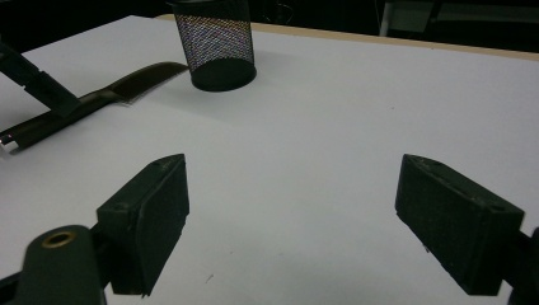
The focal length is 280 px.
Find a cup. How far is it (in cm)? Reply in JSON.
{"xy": [212, 20], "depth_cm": 27.2}
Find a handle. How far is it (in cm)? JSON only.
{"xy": [32, 130], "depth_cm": 26.7}
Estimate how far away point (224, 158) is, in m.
0.238
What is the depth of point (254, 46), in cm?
42.3
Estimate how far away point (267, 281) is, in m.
0.158
